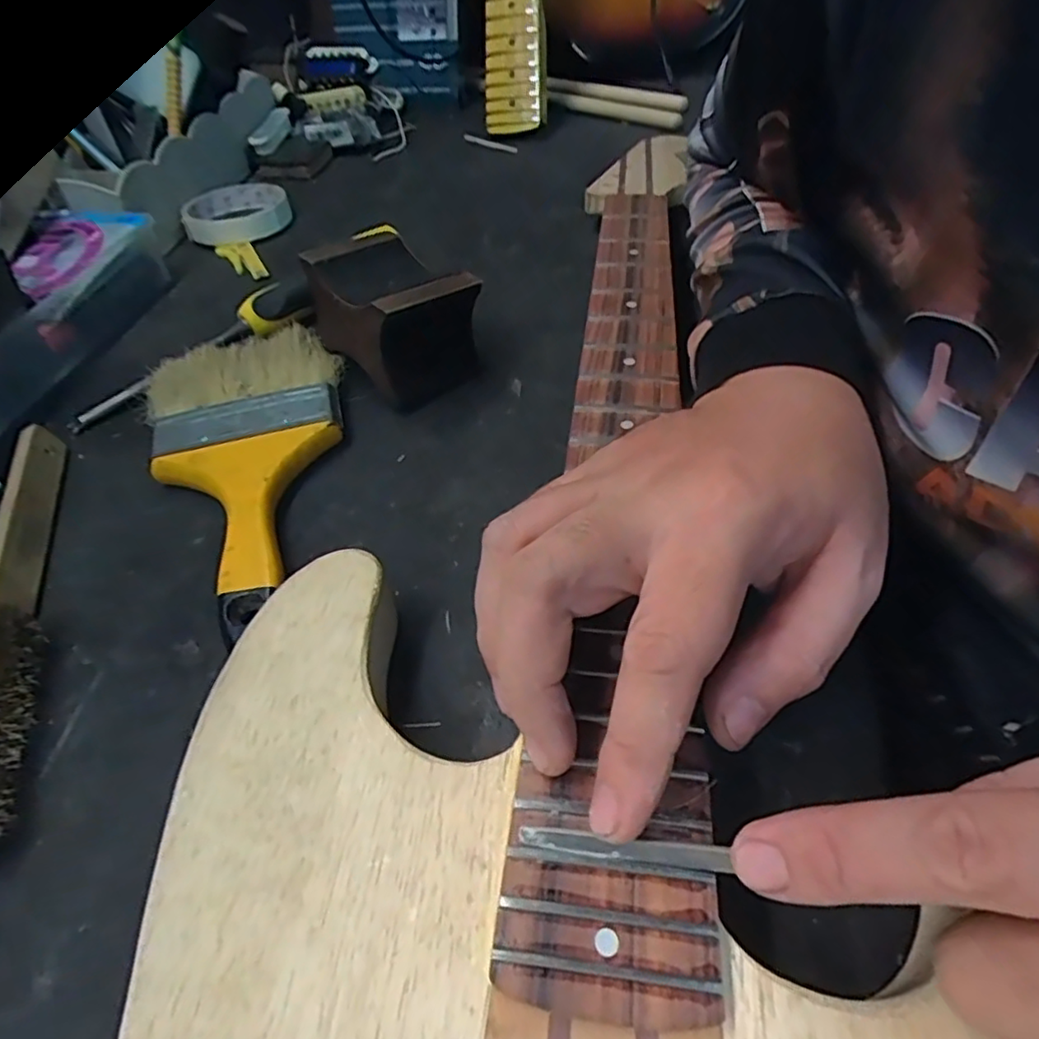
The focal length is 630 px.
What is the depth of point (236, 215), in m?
0.527
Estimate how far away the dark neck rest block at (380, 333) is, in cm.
37.4
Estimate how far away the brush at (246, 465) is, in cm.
32.8
